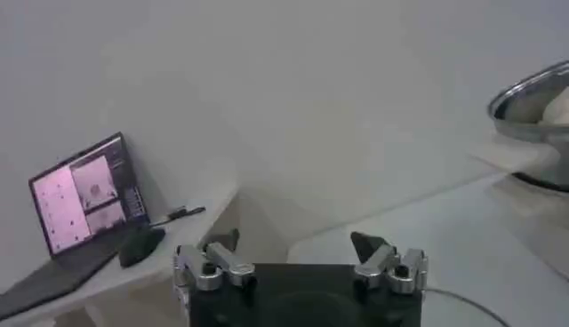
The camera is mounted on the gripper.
- Which has the larger distance to the camera, the spot at (274, 35) or the spot at (72, 155)?
a. the spot at (274, 35)
b. the spot at (72, 155)
- b.
- Find the depth of the spot at (435, 94).
a. 154 cm
b. 63 cm
c. 41 cm
d. 99 cm
- b.
- From this vantage point, how far off is the spot at (545, 298)?
a. 19 cm
b. 36 cm
- b.
- Quick one: depth of the spot at (188, 135)?
a. 76 cm
b. 194 cm
c. 48 cm
d. 121 cm
- a.
- How much distance separates the camera from the spot at (265, 200)?
a. 383 cm
b. 225 cm
c. 132 cm
d. 77 cm
- d.
- Depth to the spot at (212, 134), please.
a. 164 cm
b. 34 cm
c. 75 cm
- c.
